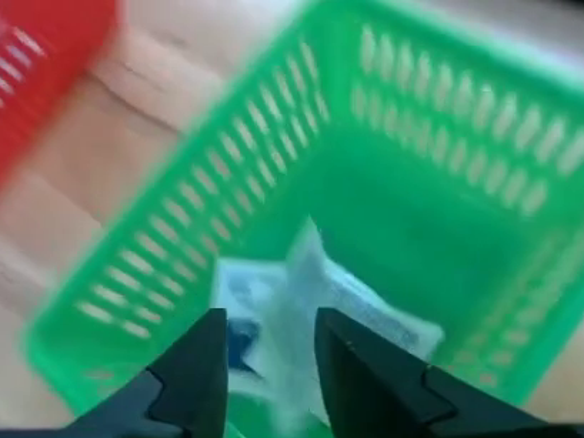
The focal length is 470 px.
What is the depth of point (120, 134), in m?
0.220
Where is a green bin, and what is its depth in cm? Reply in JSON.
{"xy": [483, 180], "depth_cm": 16.3}
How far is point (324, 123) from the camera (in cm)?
18.8
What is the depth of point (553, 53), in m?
0.182
